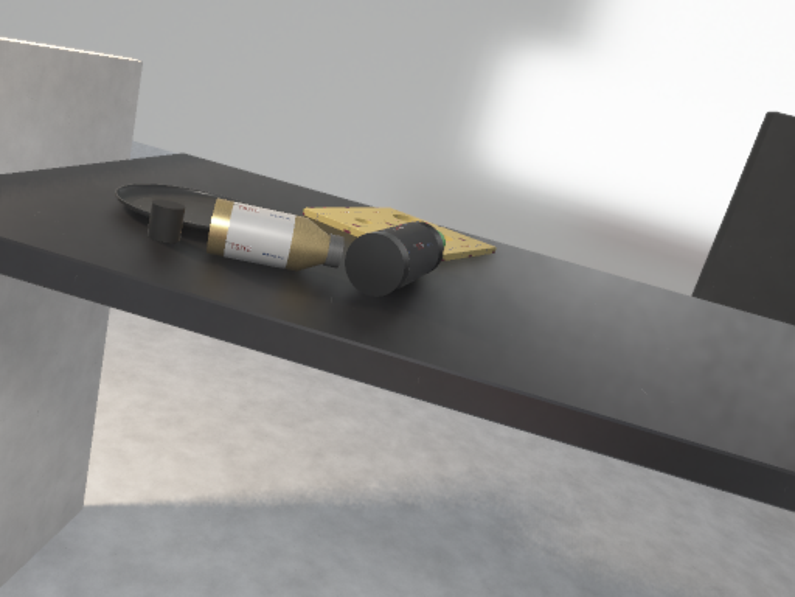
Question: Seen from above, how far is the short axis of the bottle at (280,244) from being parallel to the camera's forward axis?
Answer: 9°.

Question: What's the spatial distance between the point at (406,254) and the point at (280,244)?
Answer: 11.1 centimeters.

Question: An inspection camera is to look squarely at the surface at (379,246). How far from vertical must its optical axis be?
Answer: 90°.

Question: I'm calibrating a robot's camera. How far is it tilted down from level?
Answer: 17°.

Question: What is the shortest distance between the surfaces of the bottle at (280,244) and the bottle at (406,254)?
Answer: 0.4 centimeters.

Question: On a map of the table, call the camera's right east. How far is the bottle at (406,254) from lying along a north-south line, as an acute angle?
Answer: 17°.

